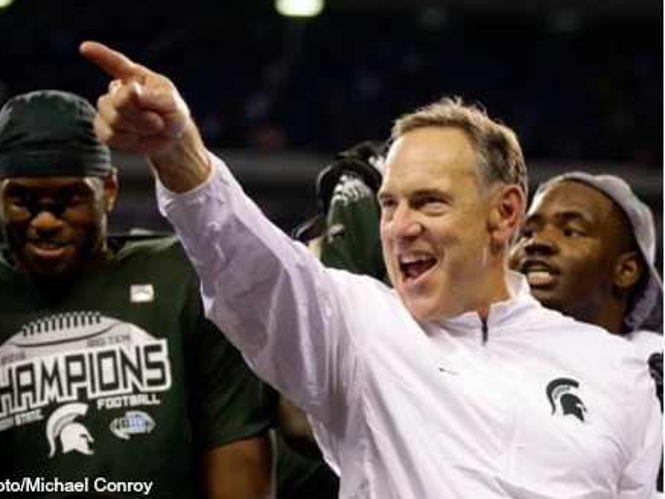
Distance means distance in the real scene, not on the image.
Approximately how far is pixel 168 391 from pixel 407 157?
914 mm

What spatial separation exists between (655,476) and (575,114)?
1022 mm

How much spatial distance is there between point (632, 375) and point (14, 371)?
1590 millimetres

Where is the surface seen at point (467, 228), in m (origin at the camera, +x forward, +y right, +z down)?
(7.52, 0.33, -0.05)

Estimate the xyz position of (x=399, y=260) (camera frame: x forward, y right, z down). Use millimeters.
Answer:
(7533, 164, 28)

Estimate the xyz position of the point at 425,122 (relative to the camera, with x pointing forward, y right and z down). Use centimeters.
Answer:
(770, 23, -32)

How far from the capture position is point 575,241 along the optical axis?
812 cm

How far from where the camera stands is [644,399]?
25.6 feet

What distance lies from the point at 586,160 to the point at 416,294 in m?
0.88

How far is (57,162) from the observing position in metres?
7.86

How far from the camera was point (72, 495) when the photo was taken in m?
7.82

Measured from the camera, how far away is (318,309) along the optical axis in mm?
6981

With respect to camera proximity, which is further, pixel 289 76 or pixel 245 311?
pixel 289 76

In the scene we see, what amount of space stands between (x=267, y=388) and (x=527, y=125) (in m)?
0.96

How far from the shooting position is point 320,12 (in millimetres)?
8109

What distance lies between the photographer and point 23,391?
795cm

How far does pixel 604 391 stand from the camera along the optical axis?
7.73 m

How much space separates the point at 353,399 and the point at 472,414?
0.98 ft

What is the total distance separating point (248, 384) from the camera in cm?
792
